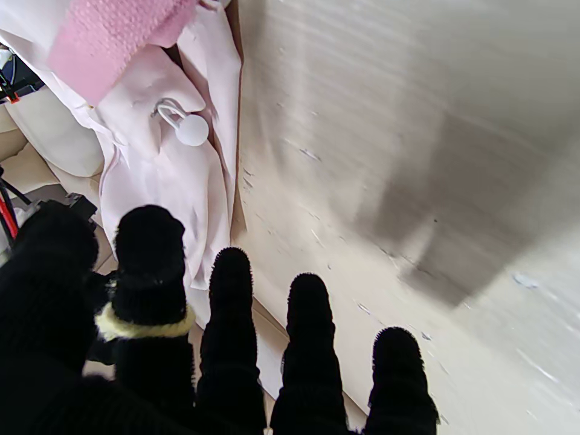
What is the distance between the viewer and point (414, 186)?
123mm

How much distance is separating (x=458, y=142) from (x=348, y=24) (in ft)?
0.15

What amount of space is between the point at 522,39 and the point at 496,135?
0.02m

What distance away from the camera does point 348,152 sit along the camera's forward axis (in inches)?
5.38

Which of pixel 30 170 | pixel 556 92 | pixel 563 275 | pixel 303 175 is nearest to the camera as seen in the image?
pixel 556 92

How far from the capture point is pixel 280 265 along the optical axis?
0.32m

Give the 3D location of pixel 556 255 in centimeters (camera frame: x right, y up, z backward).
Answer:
(7.2, -1.1, -10.1)

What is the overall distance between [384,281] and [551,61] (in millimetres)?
129

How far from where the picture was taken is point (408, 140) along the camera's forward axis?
11.1cm

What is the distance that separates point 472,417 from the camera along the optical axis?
0.698 ft

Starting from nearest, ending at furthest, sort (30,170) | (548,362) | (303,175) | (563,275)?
(563,275), (548,362), (303,175), (30,170)

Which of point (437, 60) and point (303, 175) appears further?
point (303, 175)

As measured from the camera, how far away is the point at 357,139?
12.8 cm

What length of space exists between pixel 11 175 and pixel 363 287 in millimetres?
917

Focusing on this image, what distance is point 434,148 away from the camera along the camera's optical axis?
106 millimetres

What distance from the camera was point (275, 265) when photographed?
1.100 feet

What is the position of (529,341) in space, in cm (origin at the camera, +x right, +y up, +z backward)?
(8.6, -4.5, -13.1)

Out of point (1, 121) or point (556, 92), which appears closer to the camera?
point (556, 92)

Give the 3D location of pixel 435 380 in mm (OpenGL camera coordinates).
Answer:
(90, -103, -219)

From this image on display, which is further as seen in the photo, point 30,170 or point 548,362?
point 30,170

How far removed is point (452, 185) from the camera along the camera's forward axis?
0.11 meters

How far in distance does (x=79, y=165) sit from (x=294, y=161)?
79.1cm

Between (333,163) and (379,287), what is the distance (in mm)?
83
